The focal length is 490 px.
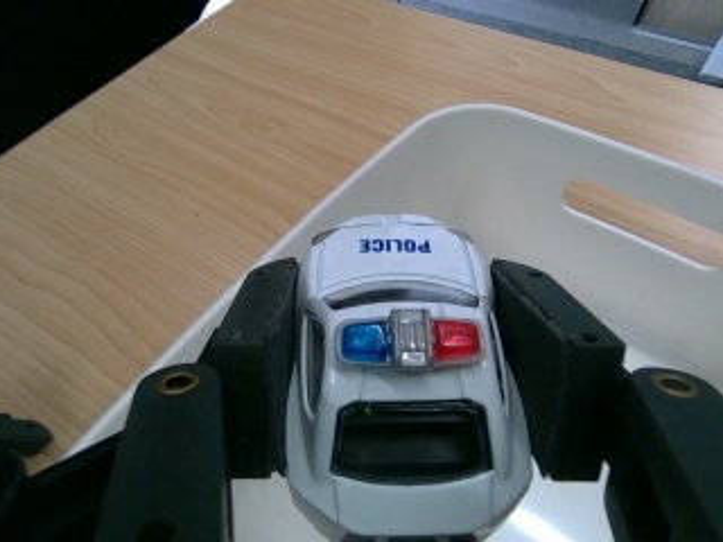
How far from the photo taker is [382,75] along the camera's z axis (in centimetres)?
39.4

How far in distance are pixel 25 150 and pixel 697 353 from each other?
456 millimetres

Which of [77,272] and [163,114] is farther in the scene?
[163,114]

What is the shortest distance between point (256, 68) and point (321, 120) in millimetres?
95

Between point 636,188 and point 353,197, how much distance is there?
0.385 ft

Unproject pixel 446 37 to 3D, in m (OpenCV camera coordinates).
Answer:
(0.073, -0.201, 0.422)

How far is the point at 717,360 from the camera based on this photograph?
0.747 feet

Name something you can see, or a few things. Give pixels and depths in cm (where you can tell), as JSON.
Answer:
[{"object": "tub", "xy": [597, 170], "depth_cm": 21.0}, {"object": "slot handle", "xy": [651, 222], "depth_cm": 29.2}, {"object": "toy police car", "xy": [401, 378]}]

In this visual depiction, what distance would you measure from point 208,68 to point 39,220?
0.187 metres

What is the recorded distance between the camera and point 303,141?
13.94 inches

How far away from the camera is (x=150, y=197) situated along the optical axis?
330 mm

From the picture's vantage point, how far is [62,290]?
0.289 metres

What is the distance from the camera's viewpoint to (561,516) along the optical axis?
20.6 cm

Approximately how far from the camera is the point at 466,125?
0.731ft

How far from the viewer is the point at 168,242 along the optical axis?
12.00 inches

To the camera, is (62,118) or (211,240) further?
(62,118)

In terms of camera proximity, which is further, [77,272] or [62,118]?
[62,118]

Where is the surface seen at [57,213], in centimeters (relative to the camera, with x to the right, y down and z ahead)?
(-20.6, -3.9, 32.7)
